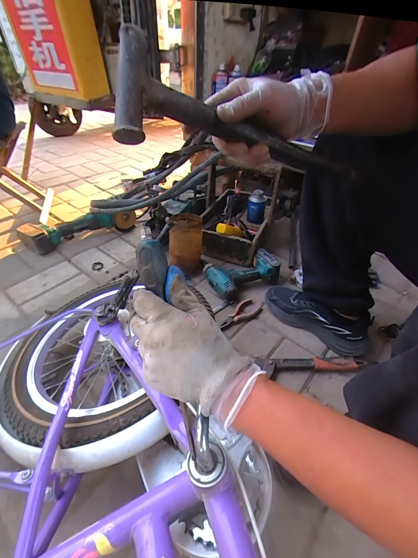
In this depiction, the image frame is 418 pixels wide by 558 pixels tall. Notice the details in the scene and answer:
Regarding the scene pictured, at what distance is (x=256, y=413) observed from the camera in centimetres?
22.9

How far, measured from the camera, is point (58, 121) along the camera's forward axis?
5.413 ft

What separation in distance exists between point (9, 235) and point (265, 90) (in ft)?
3.23

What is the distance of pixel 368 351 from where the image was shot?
0.64 metres

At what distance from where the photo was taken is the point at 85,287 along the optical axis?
30.28 inches

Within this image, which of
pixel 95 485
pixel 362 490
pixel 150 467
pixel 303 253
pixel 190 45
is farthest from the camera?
pixel 190 45

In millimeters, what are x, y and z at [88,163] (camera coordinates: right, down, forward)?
(-649, -622, 1411)

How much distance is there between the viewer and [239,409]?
9.24 inches

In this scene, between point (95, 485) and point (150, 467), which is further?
point (95, 485)

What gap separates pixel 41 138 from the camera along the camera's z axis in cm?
166.3

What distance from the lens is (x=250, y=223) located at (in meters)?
0.97

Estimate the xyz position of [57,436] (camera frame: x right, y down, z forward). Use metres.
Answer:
(-0.195, 0.203, 0.338)

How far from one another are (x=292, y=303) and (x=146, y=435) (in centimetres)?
45.7

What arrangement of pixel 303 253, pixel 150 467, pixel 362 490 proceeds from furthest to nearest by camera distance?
pixel 303 253
pixel 150 467
pixel 362 490

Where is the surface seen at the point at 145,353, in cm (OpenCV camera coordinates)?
(-6.1, 7.2, 25.3)

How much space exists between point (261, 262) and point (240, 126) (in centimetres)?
52.5

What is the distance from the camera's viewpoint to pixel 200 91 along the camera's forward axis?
1235 millimetres

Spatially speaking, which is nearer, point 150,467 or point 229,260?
point 150,467

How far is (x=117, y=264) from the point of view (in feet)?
2.76

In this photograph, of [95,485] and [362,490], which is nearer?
[362,490]

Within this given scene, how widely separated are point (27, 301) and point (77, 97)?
80.0 centimetres

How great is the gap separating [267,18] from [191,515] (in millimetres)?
1646

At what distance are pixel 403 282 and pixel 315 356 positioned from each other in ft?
1.53
